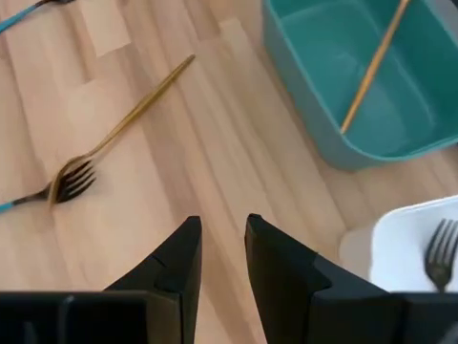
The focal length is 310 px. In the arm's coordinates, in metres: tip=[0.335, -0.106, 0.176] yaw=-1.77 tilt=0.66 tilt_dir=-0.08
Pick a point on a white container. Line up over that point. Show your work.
White container: pixel (414, 253)
Going straight down, the gripper lands at: (226, 250)
Error right in the image ≈ 0.162 m
Error up in the image ≈ -0.003 m
Image right, in the arm's axes = (cos(yaw), sin(yaw)) = (cos(-1.77), sin(-1.77)) = (-0.198, -0.980)
Image up, in the arm's axes = (-sin(yaw), cos(yaw)) = (0.980, -0.198)
Move = error right * image right + error up * image up = 0.162 * (-0.198, -0.980) + (-0.003) * (0.980, -0.198) = (-0.035, -0.158) m
Goal = tip + move = (0.335, -0.106) + (-0.035, -0.158) = (0.300, -0.264) m
Length of the move = sqrt((-0.035)^2 + (-0.158)^2) = 0.162 m
Lined up before moving (within 0.02 m)? 0.162 >= 0.02, so no
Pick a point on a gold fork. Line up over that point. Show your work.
Gold fork: pixel (123, 120)
Going straight down, the gripper lands at: (226, 250)
Error right in the image ≈ -0.103 m
Error up in the image ≈ 0.129 m
Image right, in the arm's axes = (cos(yaw), sin(yaw)) = (cos(-1.77), sin(-1.77)) = (-0.198, -0.980)
Image up, in the arm's axes = (-sin(yaw), cos(yaw)) = (0.980, -0.198)
Move = error right * image right + error up * image up = -0.103 * (-0.198, -0.980) + 0.129 * (0.980, -0.198) = (0.147, 0.075) m
Goal = tip + move = (0.335, -0.106) + (0.147, 0.075) = (0.482, -0.031) m
Length of the move = sqrt(0.147^2 + 0.075^2) = 0.165 m
Lined up before moving (within 0.02 m)? 0.165 >= 0.02, so no
